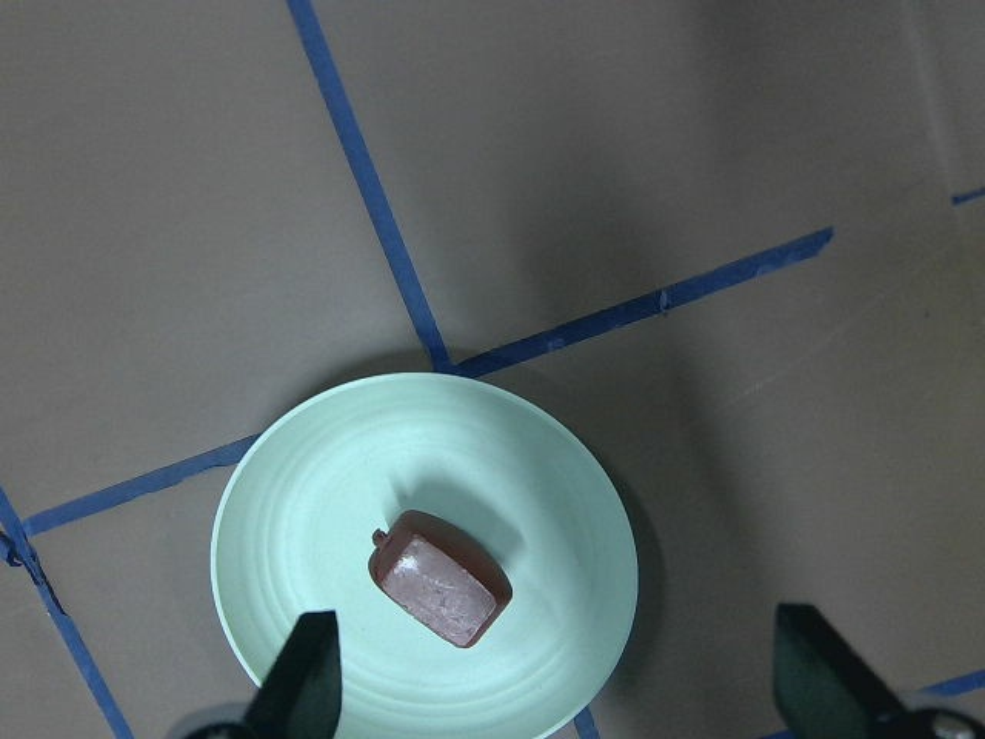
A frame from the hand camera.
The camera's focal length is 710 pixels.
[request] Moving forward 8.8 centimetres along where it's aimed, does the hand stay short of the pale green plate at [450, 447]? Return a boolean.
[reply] True
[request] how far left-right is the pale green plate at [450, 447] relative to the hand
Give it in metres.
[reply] Left 0.036 metres.
